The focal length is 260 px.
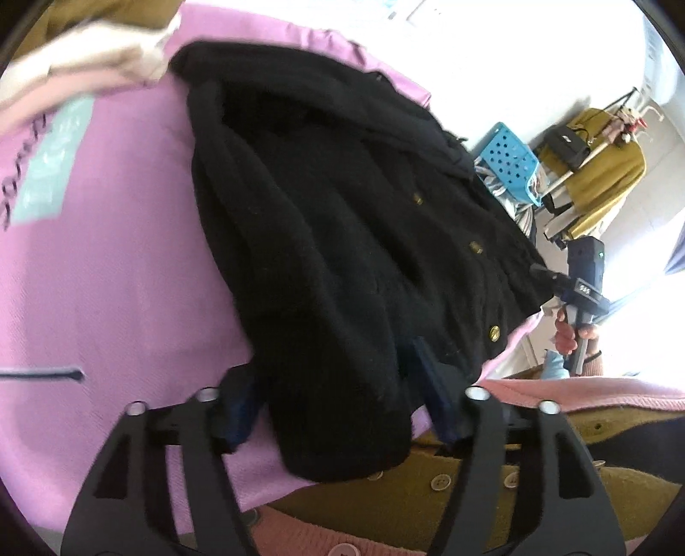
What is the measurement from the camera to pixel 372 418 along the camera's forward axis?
82 millimetres

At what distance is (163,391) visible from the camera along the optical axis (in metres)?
0.081

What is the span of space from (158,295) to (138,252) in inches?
0.99

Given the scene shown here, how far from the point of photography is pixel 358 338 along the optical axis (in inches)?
3.65

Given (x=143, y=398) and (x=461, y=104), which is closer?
(x=143, y=398)

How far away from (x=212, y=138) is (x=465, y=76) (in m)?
0.719

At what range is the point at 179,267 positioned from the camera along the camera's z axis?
0.355 ft

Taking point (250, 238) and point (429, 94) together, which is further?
point (429, 94)

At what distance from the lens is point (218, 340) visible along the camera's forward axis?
105mm

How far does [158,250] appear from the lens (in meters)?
0.105

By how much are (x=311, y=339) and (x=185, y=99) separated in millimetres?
223

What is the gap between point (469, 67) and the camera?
18.27 inches

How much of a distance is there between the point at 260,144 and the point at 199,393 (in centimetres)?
15.6

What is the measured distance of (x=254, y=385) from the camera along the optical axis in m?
0.082

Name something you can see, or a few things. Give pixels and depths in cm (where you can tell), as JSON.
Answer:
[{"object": "black fleece coat", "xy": [334, 223]}, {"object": "blue perforated basket", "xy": [510, 158], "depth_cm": 69.5}, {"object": "mustard garment", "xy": [608, 171]}]

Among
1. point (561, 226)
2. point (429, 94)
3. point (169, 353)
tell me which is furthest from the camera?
point (561, 226)

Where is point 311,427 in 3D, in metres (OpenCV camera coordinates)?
(-0.011, 0.057, 0.086)

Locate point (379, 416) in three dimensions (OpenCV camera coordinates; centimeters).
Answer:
(1.3, 5.0, 8.2)
